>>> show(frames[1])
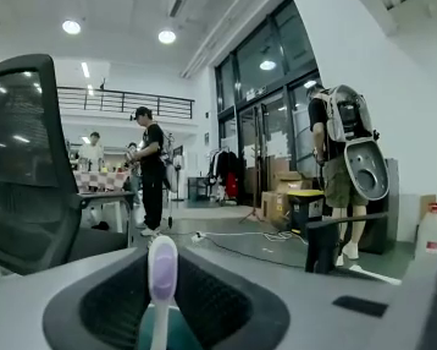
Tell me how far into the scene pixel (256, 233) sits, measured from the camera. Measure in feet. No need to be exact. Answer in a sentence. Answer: Pixel (256, 233) sits about 8 ft away.
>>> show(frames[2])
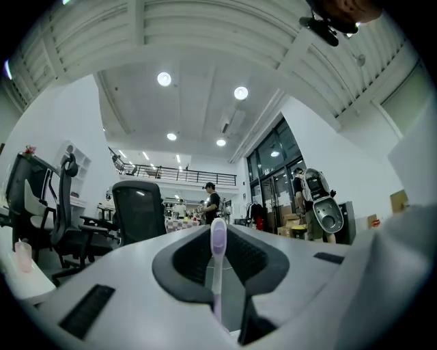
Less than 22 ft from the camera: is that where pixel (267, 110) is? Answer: yes
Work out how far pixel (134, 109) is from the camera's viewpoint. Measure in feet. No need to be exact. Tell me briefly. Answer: Looks like 14 ft.
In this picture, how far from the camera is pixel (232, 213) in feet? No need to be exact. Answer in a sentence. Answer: The depth is 22 ft.
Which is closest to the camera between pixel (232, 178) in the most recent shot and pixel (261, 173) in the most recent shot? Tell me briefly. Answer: Should be pixel (261, 173) in the most recent shot.
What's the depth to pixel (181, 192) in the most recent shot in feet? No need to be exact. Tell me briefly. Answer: 22 ft or so.
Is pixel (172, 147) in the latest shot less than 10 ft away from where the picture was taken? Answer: no
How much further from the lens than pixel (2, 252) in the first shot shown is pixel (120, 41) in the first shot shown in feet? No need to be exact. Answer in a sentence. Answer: Pixel (120, 41) in the first shot shown is 16 ft farther back.
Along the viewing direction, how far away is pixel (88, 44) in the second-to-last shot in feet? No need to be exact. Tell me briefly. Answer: Close to 15 ft.
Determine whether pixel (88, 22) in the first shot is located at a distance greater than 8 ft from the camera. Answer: yes
